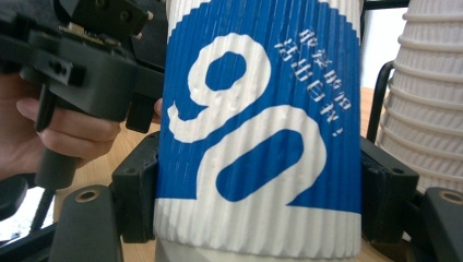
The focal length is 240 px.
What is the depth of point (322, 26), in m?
0.059
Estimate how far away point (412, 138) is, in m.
0.151
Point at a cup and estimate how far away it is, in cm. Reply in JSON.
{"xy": [262, 135], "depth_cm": 5.6}
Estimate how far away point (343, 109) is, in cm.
6.0
